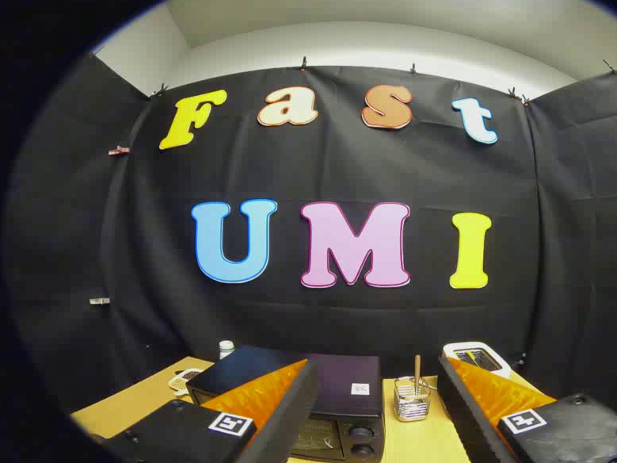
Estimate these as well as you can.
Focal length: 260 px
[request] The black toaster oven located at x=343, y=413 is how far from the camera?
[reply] 27.0 centimeters.
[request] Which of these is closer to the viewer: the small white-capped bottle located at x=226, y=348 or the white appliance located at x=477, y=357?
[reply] The white appliance.
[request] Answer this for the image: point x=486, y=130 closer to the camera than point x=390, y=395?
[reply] No.
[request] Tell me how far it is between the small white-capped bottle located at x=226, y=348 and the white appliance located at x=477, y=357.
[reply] 59.2 centimeters.
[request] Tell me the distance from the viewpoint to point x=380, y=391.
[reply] 32.9 centimeters.
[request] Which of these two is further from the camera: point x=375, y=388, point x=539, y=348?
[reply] Point x=539, y=348.
